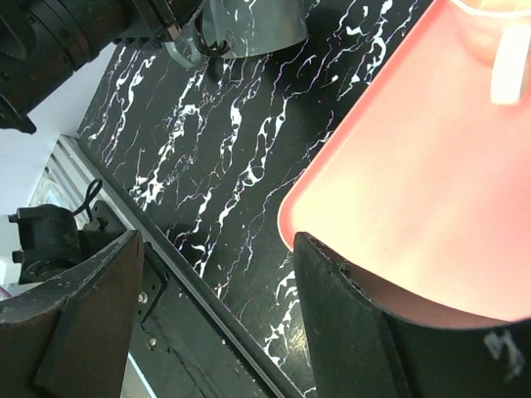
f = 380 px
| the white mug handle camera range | 21.2 centimeters. |
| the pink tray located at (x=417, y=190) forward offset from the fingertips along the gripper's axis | 11.3 centimeters. |
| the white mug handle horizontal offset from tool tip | Right by 16.3 centimeters. |
